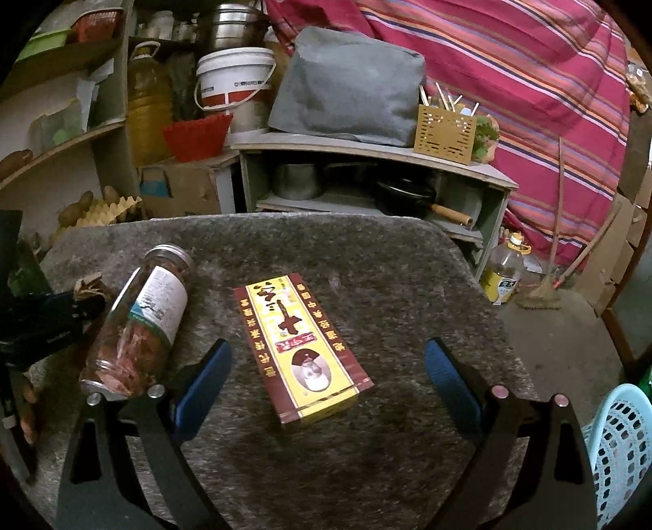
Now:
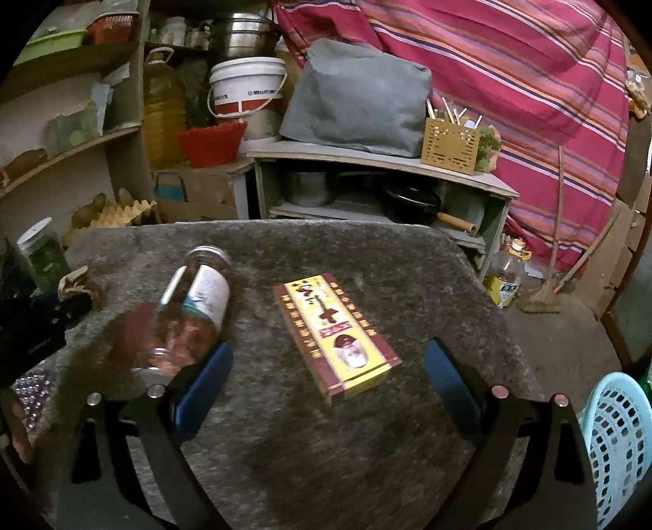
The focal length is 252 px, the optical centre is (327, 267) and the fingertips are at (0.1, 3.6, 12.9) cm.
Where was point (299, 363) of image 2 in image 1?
[256, 379]
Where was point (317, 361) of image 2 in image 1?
[271, 381]
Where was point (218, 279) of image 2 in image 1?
[173, 281]
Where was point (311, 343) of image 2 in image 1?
[266, 358]
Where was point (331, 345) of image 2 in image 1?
[289, 362]
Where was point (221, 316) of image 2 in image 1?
[174, 323]
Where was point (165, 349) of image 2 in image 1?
[110, 361]
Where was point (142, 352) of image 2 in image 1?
[90, 362]
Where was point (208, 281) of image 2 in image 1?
[159, 284]
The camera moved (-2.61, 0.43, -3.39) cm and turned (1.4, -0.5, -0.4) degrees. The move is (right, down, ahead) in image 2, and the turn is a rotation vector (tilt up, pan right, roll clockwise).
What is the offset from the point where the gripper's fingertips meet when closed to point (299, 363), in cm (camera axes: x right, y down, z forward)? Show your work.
In image 1: (256, 379)
Lens distortion: too large to triangulate
Depth ≈ 18.8 cm
Right of the camera ≈ -2.2 cm
Down from the camera ≈ 7.6 cm
From the fingertips = (right, down, depth) - fingertips = (-2.2, 7.6, 18.8) - (0.1, 3.6, 12.9) = (-2.3, 4.0, 5.9) cm
Would closing now pinch that exact spot? no
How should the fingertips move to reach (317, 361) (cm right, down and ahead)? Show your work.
In image 1: (271, 381)
Lens distortion: too large to triangulate
Depth ≈ 16.8 cm
Right of the camera ≈ -0.7 cm
Down from the camera ≈ 6.6 cm
From the fingertips = (right, down, depth) - fingertips = (-0.7, 6.6, 16.8) - (0.1, 3.6, 12.9) = (-0.8, 3.0, 3.9) cm
Would closing now pinch that exact spot? no
